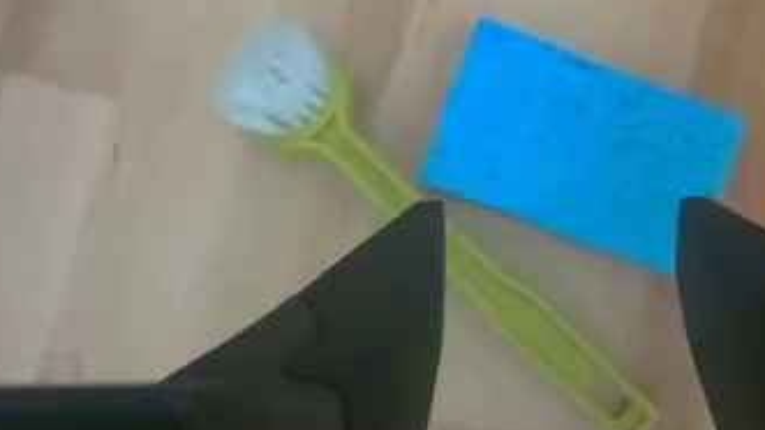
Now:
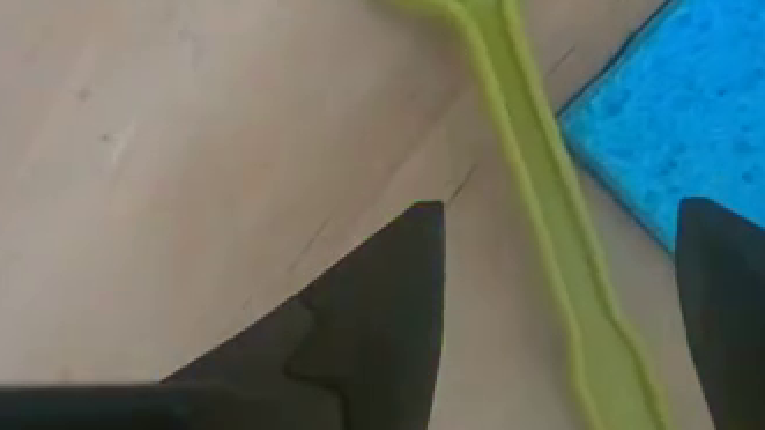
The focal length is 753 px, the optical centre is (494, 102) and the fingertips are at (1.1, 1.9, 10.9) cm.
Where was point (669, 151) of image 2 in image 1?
[488, 164]
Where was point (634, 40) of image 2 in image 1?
[440, 107]
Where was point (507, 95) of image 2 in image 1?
[370, 178]
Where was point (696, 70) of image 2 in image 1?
[484, 108]
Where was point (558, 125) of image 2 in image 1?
[418, 178]
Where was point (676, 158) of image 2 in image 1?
[495, 166]
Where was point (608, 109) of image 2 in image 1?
[440, 156]
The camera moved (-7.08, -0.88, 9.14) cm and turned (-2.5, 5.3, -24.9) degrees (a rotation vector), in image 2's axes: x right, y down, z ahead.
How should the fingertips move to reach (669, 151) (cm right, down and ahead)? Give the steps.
Same point in image 1: (488, 164)
Lens distortion: small
With the camera's turn undone = (488, 164) rotated by (2.5, -5.3, 24.9) degrees = (402, 109)
Parallax in x = 402 - 669 = -267 px
Pixels from centre = 402 - 494 = -92 px
Depth = (focal length * move right - pixels from centre * move ahead) / parallax = (753 * (-7.08) - (-92) * 9.14) / (-267) = (-5331.24 - (-840.88)) / (-267) = -4490.36 / (-267) = 16.8 cm
Right of the camera = (x - centre x) * depth / focal length = (669 - 494) * 16.8 / 753 = 3.9 cm
Down from the camera = (y - centre y) * depth / focal length = (151 - 102) * 16.8 / 753 = 1.1 cm
From the fingertips = (right, down, depth) - fingertips = (3.9, 1.1, 16.8) - (1.1, 1.9, 10.9) = (2.8, -0.8, 5.9) cm
Between the fingers? no
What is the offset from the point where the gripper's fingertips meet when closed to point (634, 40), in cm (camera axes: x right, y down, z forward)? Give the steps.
Same point in image 1: (440, 107)
Lens distortion: small
With the camera's turn undone = (440, 107) rotated by (2.5, -5.3, 24.9) degrees = (381, 36)
Parallax in x = 381 - 634 = -253 px
Pixels from centre = 381 - 494 = -113 px
Depth = (focal length * move right - pixels from centre * move ahead) / parallax = (753 * (-7.08) - (-113) * 9.14) / (-253) = (-5331.24 - (-1032.82)) / (-253) = -4298.42 / (-253) = 17.0 cm
Right of the camera = (x - centre x) * depth / focal length = (634 - 494) * 17.0 / 753 = 3.2 cm
Down from the camera = (y - centre y) * depth / focal length = (40 - 102) * 17.0 / 753 = -1.4 cm
From the fingertips = (right, down, depth) - fingertips = (3.2, -1.4, 17.0) - (1.1, 1.9, 10.9) = (2.1, -3.3, 6.1) cm
Between the fingers? no
